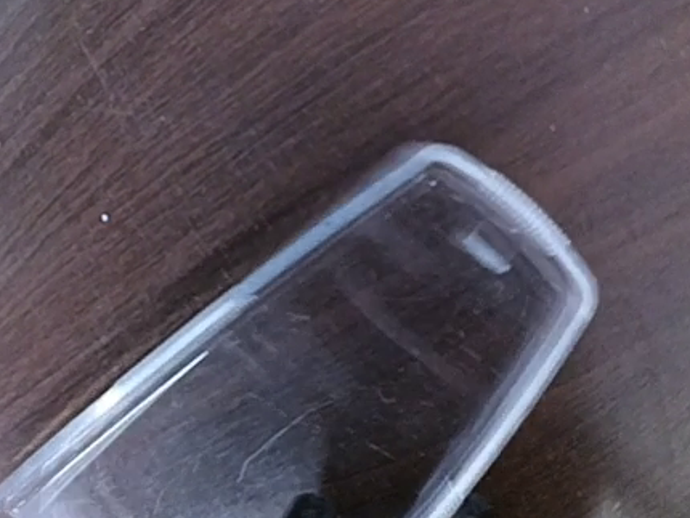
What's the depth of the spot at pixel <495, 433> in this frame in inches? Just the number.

3.8

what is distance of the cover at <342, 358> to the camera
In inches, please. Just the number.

4.0

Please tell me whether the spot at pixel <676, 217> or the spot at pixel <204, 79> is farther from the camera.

spot at pixel <204, 79>

